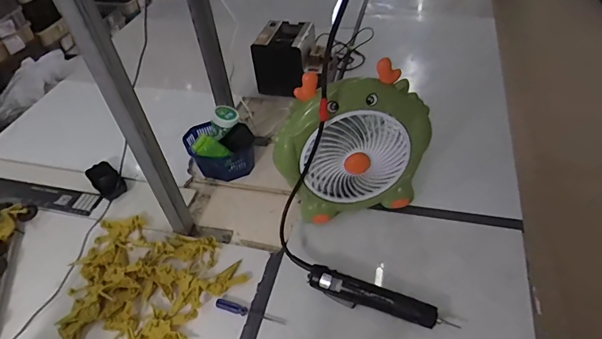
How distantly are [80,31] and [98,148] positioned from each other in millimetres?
747

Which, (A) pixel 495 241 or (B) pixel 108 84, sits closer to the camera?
(B) pixel 108 84

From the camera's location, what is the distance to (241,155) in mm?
846

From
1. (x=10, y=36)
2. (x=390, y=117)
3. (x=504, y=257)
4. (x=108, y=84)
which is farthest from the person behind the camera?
(x=10, y=36)

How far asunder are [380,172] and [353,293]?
0.198 m

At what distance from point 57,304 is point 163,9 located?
31.76 inches

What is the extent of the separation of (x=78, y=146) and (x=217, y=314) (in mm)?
743

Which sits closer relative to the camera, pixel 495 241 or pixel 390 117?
pixel 390 117

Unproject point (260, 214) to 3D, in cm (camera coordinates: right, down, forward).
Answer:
(-7.6, 8.6, 79.1)

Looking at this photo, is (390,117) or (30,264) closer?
(390,117)

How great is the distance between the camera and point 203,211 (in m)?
0.813

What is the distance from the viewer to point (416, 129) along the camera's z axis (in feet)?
2.148

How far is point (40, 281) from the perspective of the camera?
72.2cm

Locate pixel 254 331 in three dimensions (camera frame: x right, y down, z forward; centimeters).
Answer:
(-7.1, 24.6, 63.3)

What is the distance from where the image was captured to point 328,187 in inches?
28.32

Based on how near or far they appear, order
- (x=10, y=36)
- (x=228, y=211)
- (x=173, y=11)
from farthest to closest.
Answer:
(x=10, y=36) > (x=173, y=11) > (x=228, y=211)

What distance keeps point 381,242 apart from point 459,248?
13.2 centimetres

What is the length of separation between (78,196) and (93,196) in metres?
0.037

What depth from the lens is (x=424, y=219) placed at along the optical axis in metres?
0.734

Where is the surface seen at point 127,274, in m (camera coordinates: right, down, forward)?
(-0.286, 0.172, 0.685)

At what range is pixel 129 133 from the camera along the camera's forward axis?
600mm

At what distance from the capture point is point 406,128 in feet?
2.122

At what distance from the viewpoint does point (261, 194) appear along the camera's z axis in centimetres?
82.3
